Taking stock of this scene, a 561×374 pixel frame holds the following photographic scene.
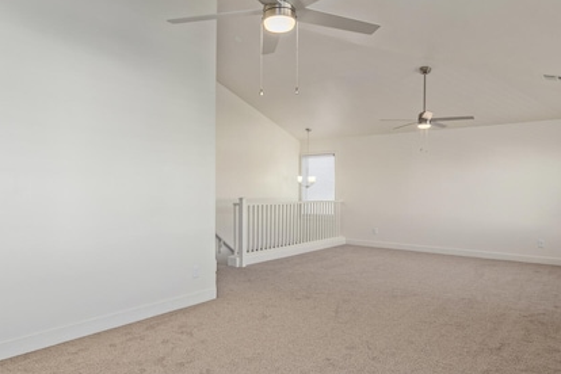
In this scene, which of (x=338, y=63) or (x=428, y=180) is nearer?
(x=338, y=63)

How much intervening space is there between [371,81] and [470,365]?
14.0 ft

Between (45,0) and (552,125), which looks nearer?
(45,0)

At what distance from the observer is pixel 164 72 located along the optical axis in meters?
3.82

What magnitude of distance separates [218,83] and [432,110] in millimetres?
3726

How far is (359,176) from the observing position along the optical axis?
28.3 feet

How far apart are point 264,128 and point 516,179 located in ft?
15.3

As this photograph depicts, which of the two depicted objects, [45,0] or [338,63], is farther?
[338,63]

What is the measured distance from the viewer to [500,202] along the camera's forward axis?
7.05 meters

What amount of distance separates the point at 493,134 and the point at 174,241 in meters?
5.92

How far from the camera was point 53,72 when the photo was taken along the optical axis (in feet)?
9.93

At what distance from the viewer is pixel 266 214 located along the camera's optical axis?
22.2 ft

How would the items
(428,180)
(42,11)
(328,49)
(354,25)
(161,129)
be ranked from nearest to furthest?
(354,25) → (42,11) → (161,129) → (328,49) → (428,180)

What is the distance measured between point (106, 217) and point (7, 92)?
120 centimetres

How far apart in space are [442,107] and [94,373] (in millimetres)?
6170

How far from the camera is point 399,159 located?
26.7 feet

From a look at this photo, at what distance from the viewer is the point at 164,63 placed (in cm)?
382

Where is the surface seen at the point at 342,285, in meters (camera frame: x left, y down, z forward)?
(-0.77, 1.24, 5.04)

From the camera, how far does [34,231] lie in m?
2.90

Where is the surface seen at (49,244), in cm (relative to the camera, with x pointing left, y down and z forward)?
(179, 45, 298)

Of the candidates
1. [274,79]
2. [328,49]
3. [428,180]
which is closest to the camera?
[328,49]

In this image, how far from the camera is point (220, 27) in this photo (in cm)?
505

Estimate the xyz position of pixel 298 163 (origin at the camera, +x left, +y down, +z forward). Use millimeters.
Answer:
(-413, -558, 9403)
